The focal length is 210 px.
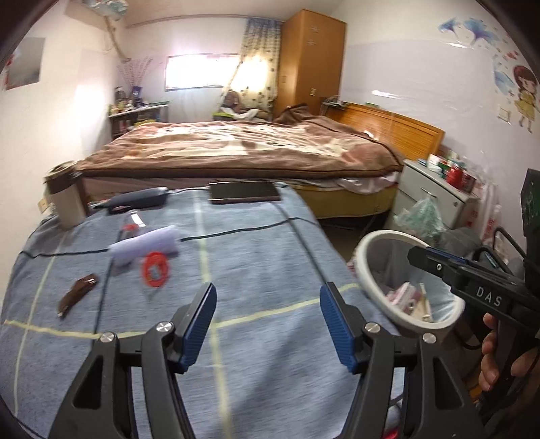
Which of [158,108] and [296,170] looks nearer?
[296,170]

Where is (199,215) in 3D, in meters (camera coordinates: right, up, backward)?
(-0.125, 0.031, -0.369)

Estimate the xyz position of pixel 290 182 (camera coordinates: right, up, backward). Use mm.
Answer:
(90, 200, -815)

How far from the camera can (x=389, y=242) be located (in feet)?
1.27

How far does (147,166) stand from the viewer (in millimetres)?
637

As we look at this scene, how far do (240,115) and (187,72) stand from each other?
1.00 metres

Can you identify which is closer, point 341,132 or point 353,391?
point 353,391

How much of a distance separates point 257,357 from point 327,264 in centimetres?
16.9

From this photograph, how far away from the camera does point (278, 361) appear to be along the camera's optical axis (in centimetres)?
17.8

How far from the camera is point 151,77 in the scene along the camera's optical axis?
5.898ft

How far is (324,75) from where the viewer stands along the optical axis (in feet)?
5.65

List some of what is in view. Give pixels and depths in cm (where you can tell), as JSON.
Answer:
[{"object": "dark case", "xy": [136, 201], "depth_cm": 36.4}, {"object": "pale lilac wrapper", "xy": [145, 246], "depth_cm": 26.2}, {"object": "brown wrapper", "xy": [77, 294]}, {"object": "phone", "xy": [244, 192], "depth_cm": 44.7}, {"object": "blue-grey cloth", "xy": [257, 257], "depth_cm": 29.9}, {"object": "beige cup-like container", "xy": [65, 198]}]

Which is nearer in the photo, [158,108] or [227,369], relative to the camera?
[227,369]

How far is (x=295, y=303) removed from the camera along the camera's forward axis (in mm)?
241

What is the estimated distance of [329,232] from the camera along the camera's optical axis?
47.80 inches

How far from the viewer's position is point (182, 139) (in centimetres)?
111.5

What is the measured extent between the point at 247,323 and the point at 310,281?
0.342 feet

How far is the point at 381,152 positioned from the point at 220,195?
3.267ft
